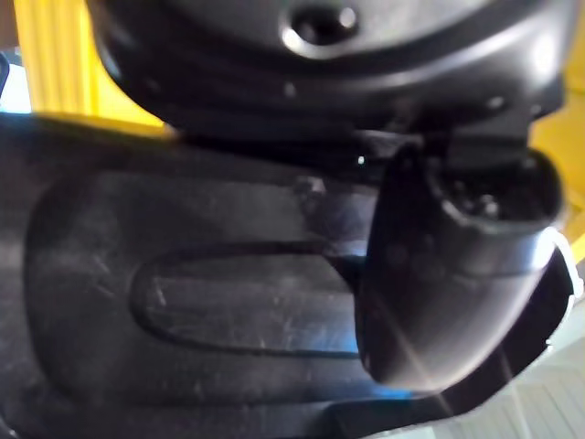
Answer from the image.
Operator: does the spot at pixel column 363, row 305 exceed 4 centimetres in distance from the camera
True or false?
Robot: true
